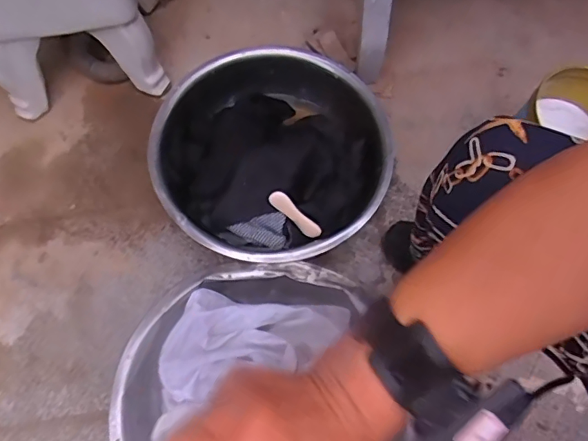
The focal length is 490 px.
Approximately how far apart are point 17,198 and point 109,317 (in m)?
0.254

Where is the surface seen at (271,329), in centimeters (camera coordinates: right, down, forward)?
(-3.1, 14.6, 66.0)

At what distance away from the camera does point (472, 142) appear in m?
0.326

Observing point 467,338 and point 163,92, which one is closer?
point 467,338

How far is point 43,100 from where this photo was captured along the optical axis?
0.807m

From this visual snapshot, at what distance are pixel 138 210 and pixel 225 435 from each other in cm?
60.3

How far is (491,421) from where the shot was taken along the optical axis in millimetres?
257

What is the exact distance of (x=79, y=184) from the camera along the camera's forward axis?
799mm

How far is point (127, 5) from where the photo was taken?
68.9 cm

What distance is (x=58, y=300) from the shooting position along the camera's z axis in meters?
0.735

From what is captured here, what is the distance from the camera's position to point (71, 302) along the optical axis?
0.734 m

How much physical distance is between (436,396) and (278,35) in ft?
2.539

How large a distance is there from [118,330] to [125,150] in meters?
0.293

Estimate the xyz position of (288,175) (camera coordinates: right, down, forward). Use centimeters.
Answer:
(-0.7, -6.1, 66.8)

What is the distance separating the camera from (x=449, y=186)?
33.3 centimetres

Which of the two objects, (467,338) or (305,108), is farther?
(305,108)

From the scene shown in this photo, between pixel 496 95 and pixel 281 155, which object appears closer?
pixel 281 155

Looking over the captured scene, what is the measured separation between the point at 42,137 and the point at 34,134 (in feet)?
0.050

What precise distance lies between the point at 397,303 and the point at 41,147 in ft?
2.419

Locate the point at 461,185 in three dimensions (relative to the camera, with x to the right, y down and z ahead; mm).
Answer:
(110, -23, 325)

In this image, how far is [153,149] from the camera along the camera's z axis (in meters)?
0.718

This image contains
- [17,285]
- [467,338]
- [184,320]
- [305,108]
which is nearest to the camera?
[467,338]

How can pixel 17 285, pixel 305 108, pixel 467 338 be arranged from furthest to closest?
pixel 305 108 > pixel 17 285 > pixel 467 338
